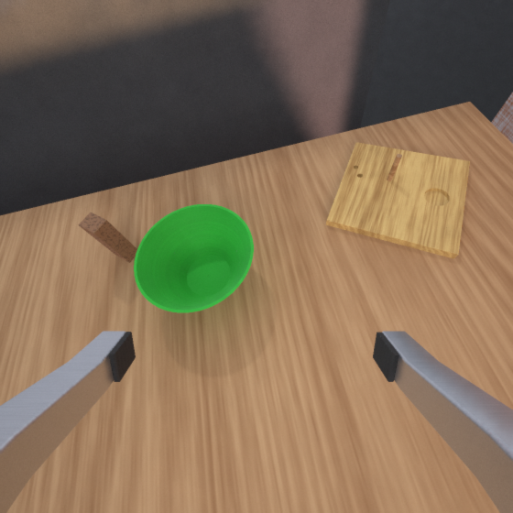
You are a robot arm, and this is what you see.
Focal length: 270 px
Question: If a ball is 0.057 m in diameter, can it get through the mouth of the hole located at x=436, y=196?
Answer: No.

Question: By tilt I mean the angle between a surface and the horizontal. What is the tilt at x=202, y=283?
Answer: 0°.

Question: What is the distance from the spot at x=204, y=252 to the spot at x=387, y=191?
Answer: 0.241 m.

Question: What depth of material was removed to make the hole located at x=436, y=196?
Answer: 0.005 m.

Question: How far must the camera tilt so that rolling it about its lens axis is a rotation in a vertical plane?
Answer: 61°.

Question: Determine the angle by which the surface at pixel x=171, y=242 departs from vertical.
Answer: 31°.

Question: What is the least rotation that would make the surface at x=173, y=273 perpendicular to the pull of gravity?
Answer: 58°.

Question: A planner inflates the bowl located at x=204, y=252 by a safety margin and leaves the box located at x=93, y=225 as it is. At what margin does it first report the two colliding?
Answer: 0.043 m.

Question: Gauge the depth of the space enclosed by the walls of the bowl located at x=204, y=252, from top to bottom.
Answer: 0.055 m.

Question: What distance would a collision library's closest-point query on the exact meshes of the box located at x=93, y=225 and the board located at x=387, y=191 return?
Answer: 0.245 m.

